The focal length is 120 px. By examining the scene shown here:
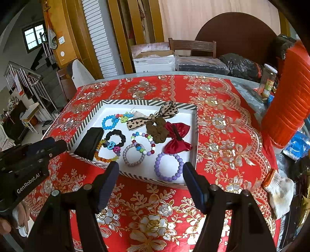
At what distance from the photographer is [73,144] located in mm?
298

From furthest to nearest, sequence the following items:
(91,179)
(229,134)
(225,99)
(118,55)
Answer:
(118,55)
(225,99)
(229,134)
(91,179)

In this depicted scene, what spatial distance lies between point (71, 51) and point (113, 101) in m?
1.079

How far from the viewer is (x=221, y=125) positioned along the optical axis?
30.0 centimetres

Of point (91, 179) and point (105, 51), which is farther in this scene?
point (105, 51)

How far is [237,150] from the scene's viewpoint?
9.42 inches

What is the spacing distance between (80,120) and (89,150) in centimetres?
20.9

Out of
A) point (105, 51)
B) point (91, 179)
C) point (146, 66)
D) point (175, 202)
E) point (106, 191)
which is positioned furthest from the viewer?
point (105, 51)

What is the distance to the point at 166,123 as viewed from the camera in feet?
1.044

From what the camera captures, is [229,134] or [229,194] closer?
[229,194]

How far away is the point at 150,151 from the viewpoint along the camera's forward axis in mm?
274

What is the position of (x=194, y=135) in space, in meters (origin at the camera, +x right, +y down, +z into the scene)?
(0.110, 0.005, 0.277)

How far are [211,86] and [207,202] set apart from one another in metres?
0.508

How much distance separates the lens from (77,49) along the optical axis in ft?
2.610

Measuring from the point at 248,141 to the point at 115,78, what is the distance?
2.327ft

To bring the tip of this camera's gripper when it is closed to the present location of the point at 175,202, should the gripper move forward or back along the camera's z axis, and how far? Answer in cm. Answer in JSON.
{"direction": "forward", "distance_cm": 6.6}

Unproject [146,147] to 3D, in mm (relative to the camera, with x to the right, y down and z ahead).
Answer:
(-7, 37, 285)

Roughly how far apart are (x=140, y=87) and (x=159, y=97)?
0.125 metres

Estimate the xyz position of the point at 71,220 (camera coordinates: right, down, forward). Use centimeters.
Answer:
(-18.3, 20.6, 17.5)

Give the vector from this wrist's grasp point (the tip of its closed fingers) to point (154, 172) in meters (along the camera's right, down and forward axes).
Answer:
(0.010, 0.048, 0.112)

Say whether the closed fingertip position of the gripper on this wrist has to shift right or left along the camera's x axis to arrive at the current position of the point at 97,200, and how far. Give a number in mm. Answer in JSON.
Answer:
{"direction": "left", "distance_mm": 36}

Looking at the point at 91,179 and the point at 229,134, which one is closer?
the point at 91,179

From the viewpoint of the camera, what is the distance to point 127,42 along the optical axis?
2.881ft

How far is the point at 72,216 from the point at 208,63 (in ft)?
2.976

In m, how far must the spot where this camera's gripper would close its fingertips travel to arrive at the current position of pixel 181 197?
0.129

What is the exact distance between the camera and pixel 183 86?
45.7 cm

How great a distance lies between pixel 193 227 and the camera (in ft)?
0.510
